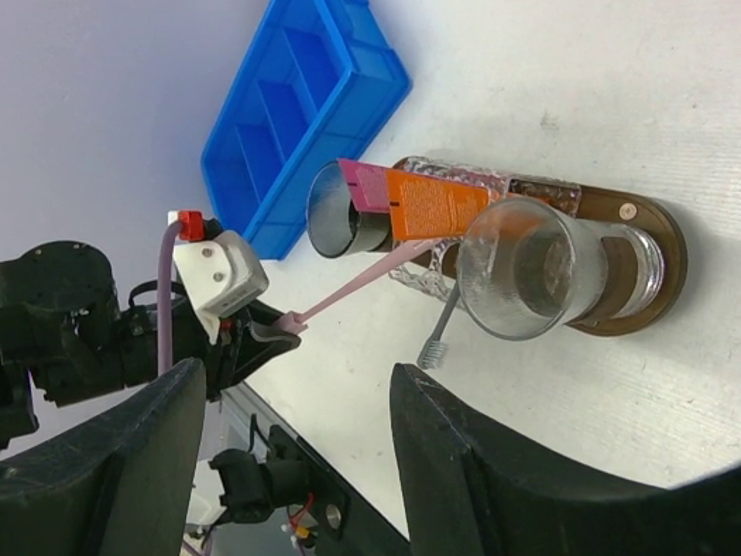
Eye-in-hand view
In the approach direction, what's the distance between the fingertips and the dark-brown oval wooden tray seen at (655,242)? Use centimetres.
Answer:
17.7
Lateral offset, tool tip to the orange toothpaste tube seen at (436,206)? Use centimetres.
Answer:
right by 8.7
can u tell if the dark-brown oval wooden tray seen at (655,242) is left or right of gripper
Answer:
right
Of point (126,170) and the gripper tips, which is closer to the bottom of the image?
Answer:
the gripper tips
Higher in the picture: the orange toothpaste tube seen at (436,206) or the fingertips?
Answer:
the orange toothpaste tube seen at (436,206)
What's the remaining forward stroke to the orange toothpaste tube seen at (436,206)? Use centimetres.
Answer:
19.5
